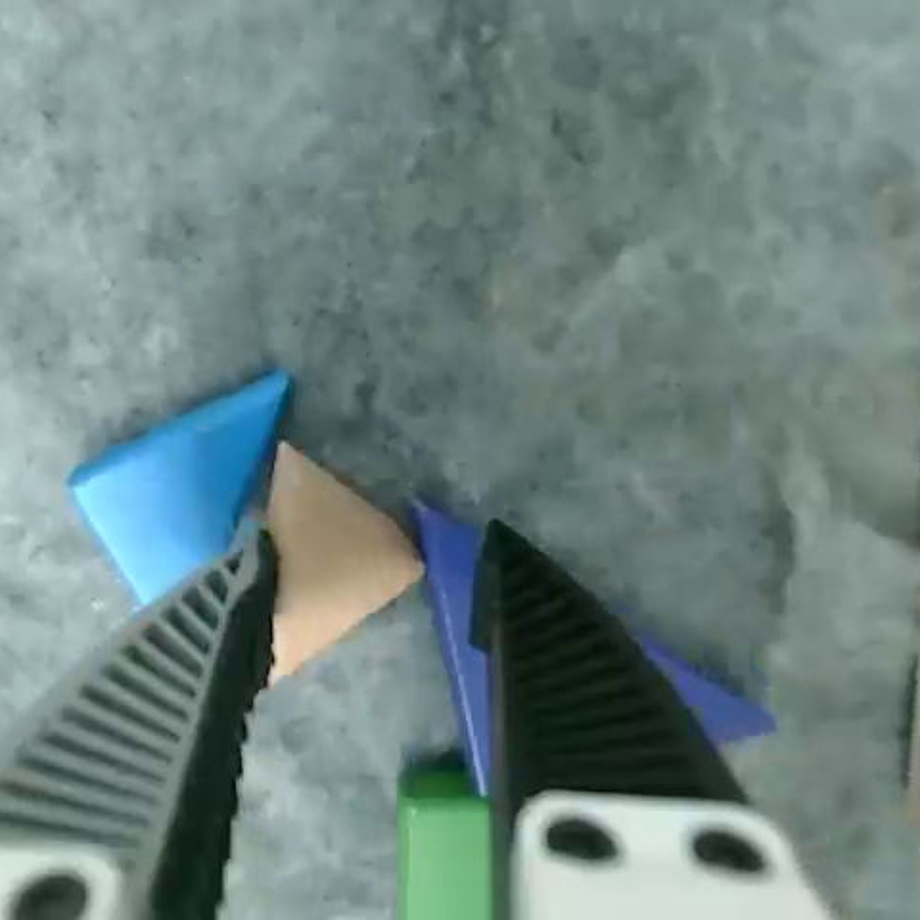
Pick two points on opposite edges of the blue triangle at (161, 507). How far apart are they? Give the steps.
Real size ≈ 2.7 cm
Opposite edges: (102, 541), (273, 445)
Size in pixels = √((273 - 102)² + (541 - 445)²) = 196 px
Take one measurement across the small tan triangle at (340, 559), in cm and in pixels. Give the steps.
Real size ≈ 2.0 cm
Opposite edges: (279, 561), (419, 558)
Size in pixels = √((419 - 279)² + (561 - 558)²) = 140 px
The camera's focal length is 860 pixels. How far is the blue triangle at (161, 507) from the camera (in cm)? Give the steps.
Distance = focal length × real size / size in pixels = 860 × 2.7 / 196 = 11.8 cm
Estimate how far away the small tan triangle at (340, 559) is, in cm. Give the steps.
Distance = focal length × real size / size in pixels = 860 × 2.0 / 140 = 12.3 cm
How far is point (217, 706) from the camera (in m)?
0.095
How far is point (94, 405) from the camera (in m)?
0.123
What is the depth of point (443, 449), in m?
0.125
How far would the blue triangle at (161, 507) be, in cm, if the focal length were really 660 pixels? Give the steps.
Distance = focal length × real size / size in pixels = 660 × 2.7 / 196 = 9.1 cm
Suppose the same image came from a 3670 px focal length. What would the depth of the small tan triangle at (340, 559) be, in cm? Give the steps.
Distance = focal length × real size / size in pixels = 3670 × 2.0 / 140 = 52.4 cm
